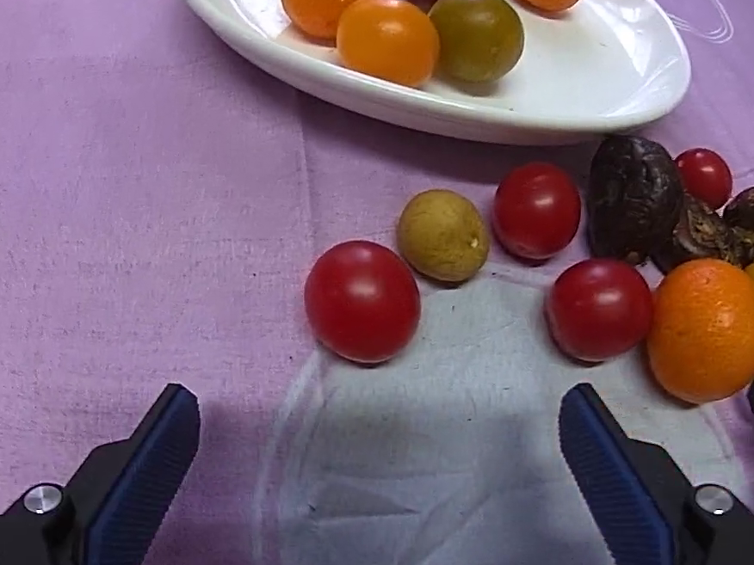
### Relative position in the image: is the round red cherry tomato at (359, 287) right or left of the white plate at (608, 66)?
Left

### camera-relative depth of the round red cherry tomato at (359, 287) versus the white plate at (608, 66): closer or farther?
Closer

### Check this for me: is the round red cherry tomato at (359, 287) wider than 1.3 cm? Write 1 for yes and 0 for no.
1

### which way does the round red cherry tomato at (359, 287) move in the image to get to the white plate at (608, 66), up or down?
Up

